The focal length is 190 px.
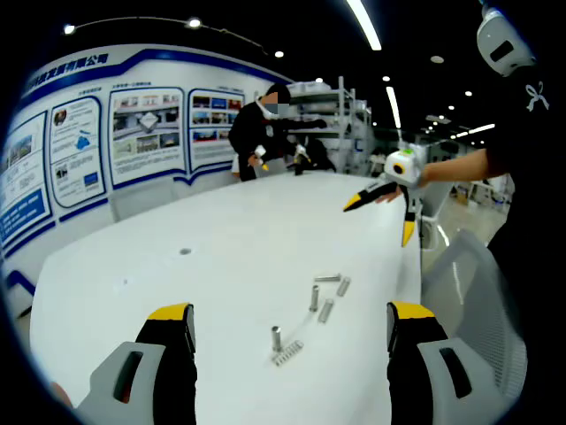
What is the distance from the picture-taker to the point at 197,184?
7.405ft

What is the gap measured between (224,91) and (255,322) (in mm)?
2832

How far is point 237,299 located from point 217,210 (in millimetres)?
564

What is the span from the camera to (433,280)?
323mm

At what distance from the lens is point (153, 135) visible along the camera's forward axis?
1.55 metres

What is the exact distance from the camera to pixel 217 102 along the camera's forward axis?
2120 mm

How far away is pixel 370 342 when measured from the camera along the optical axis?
0.24 meters

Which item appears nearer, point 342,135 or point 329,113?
point 342,135

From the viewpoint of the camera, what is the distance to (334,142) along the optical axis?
8.602 ft

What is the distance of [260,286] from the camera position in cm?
38.1

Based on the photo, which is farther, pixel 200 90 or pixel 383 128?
pixel 383 128

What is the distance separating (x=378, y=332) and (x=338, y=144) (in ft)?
9.03

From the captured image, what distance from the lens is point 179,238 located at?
565 mm

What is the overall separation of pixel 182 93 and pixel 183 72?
0.31 m

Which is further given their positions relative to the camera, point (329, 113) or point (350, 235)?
point (329, 113)

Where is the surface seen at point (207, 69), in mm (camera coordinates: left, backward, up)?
(1087, -1766, 1982)

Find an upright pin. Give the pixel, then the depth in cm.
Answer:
[276,338], 22.3 cm

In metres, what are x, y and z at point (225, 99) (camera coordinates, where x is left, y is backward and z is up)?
(0.902, -2.194, 1.676)
